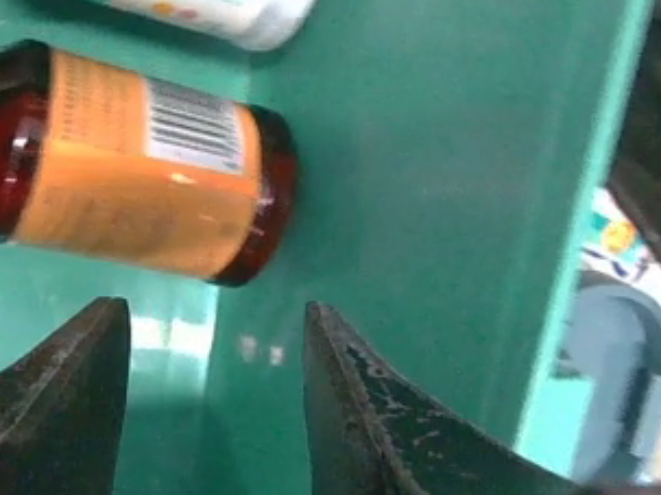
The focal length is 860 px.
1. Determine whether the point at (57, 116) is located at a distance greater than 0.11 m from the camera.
Yes.
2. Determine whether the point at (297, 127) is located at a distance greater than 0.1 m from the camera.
Yes.
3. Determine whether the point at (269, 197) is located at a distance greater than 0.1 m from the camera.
Yes.
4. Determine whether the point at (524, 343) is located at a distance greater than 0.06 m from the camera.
Yes.
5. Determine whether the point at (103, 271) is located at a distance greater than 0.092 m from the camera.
Yes.
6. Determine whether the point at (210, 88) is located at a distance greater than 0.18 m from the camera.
Yes.
